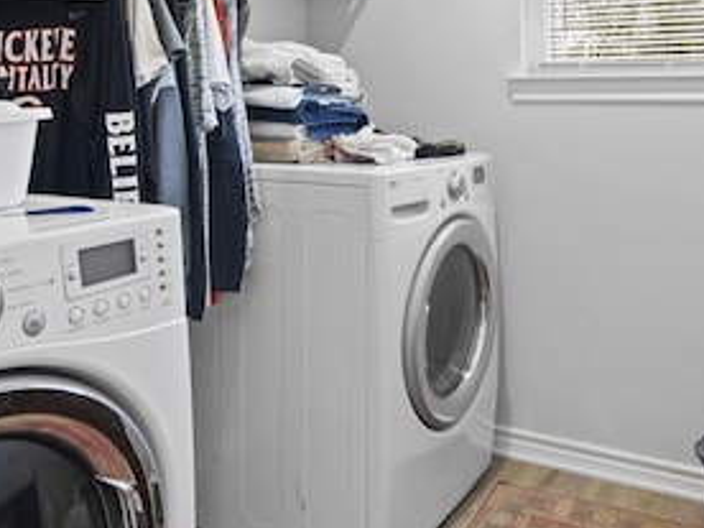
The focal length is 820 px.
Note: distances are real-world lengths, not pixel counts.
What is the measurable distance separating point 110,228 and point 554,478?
1825mm

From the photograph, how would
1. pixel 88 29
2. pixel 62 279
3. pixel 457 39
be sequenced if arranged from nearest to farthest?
pixel 62 279, pixel 88 29, pixel 457 39

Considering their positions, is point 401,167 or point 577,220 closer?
point 401,167

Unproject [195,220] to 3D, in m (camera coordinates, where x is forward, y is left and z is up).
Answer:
(1.80, 0.33, 0.10)

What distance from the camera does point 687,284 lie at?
7.46ft

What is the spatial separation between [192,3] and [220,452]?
1109 millimetres

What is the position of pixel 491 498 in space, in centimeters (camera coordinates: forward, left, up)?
(240, -41, -67)

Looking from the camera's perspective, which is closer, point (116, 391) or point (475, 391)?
point (116, 391)

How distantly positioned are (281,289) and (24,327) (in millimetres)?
1015

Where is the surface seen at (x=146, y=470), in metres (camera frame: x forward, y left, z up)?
(1.15, 0.27, -0.27)

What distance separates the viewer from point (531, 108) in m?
2.43

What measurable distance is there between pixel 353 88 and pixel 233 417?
3.08 feet

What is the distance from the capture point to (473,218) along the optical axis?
2233 mm

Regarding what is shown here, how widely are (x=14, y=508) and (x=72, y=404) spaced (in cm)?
16

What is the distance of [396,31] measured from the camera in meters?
2.65

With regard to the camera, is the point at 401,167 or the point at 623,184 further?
the point at 623,184

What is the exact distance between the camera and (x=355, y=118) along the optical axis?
221 cm

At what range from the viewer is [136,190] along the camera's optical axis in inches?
66.6

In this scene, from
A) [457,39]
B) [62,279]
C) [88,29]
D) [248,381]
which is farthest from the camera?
[457,39]

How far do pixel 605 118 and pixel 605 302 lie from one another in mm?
550

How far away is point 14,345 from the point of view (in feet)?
3.25

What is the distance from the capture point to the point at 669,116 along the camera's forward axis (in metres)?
2.22

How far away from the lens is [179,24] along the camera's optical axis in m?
1.84
